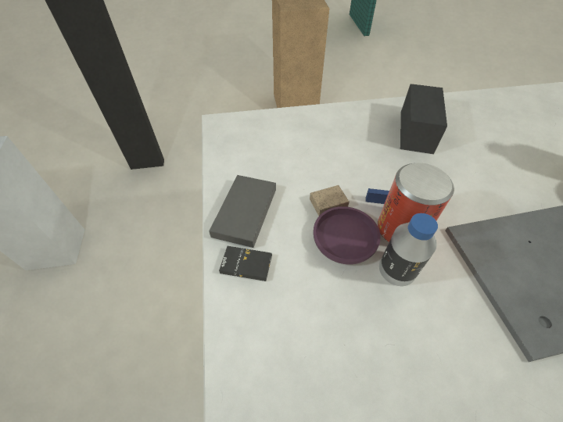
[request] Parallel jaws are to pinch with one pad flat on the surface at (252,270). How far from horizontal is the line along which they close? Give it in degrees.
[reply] 90
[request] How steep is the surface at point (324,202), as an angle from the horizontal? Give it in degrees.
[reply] 0
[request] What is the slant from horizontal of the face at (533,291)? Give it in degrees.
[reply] 0
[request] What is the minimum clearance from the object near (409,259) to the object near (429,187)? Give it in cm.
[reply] 1
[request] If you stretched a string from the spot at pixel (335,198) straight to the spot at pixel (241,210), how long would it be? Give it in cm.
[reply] 15
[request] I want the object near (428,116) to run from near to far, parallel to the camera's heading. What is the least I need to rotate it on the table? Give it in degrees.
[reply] 13
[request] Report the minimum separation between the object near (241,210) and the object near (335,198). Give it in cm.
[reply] 6
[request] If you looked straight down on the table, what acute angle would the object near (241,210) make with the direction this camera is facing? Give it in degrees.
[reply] 16
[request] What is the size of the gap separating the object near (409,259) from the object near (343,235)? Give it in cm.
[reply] 1
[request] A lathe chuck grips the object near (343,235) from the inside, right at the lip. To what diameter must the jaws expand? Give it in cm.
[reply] 9
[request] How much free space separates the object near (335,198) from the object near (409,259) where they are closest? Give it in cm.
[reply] 10
